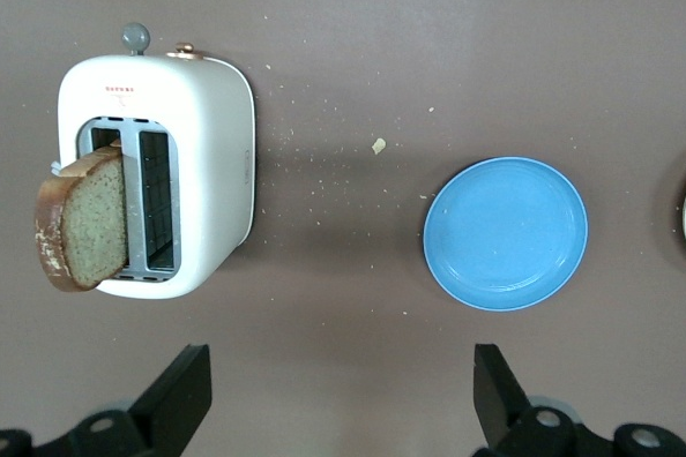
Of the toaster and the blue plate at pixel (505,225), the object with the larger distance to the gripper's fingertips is the blue plate.
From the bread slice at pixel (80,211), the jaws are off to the right as seen in the photo.
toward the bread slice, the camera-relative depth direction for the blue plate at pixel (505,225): closer
